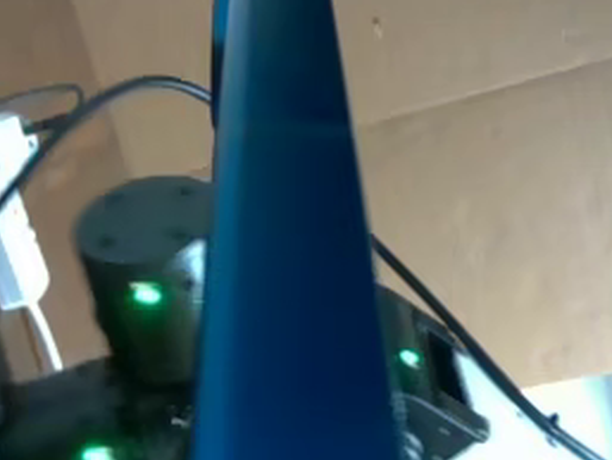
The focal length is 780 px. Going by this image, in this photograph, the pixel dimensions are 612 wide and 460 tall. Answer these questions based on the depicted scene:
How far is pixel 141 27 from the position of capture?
0.954 m

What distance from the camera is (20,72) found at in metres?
0.748

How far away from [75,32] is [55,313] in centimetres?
40.4

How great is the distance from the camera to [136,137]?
3.252 ft

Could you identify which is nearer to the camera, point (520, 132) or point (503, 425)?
point (503, 425)

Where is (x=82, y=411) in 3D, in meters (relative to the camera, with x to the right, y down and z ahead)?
(-0.089, 0.072, 0.304)

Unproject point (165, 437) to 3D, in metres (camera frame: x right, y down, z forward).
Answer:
(-0.055, 0.080, 0.301)

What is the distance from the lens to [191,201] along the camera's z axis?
11.78 inches

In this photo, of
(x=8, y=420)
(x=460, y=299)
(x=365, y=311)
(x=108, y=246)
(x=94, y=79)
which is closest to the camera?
(x=365, y=311)

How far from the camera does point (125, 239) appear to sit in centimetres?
28.0

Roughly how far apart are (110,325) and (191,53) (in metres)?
0.730

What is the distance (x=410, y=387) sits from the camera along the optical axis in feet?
1.028

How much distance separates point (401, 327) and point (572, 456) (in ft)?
0.328

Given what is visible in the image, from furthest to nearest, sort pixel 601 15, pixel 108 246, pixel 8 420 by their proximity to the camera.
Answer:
pixel 601 15
pixel 8 420
pixel 108 246

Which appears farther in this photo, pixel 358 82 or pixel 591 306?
pixel 591 306

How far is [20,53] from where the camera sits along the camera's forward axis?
2.491 ft

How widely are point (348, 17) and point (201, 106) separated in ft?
0.709

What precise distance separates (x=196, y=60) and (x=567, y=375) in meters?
0.639

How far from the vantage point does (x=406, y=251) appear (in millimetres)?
1020

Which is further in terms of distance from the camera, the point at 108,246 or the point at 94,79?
the point at 94,79

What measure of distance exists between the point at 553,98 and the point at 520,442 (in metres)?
0.684

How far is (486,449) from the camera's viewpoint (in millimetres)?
318

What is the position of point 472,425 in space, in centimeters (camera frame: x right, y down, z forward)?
(6.7, 7.9, 32.2)
